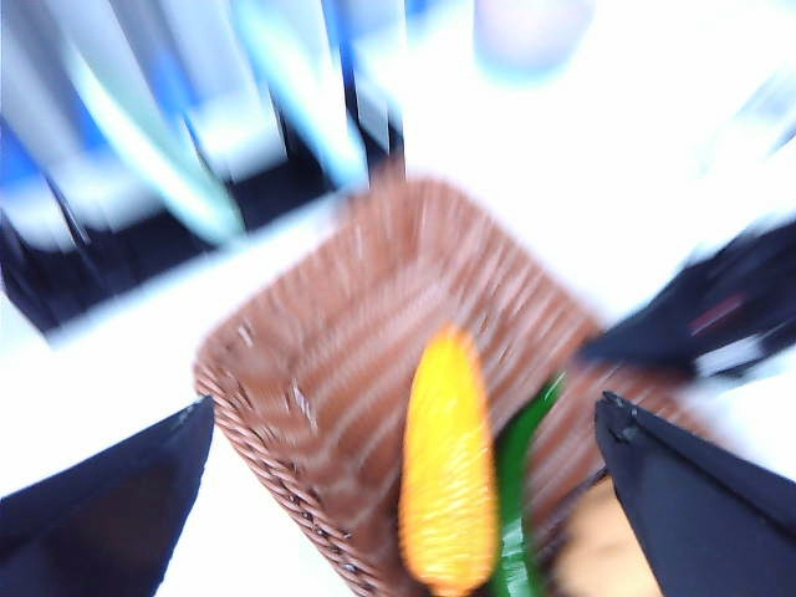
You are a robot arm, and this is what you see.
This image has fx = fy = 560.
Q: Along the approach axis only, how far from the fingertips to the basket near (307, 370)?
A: About 0.248 metres.
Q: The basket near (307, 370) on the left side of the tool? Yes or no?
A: yes
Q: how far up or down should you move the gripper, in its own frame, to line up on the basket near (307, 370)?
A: 0.118 metres down.
